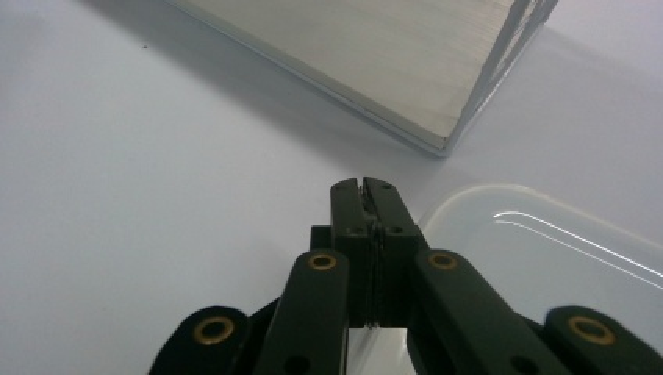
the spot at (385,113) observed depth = 0.20 metres
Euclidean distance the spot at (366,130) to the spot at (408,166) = 0.03 metres
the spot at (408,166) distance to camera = 0.19 metres
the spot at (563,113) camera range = 0.21 metres
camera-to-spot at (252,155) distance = 0.20 metres
